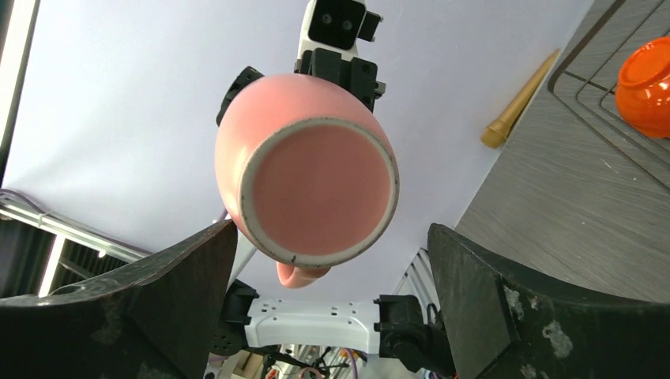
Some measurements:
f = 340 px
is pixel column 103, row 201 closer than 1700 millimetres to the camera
yes
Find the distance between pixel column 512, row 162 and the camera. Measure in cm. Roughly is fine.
approximately 62 centimetres
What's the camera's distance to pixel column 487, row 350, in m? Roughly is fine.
approximately 0.09 metres
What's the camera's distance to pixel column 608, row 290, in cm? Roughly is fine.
approximately 36 centimetres
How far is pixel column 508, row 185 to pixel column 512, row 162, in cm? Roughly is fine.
approximately 5 centimetres
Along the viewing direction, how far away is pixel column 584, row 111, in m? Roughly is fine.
approximately 0.51 metres
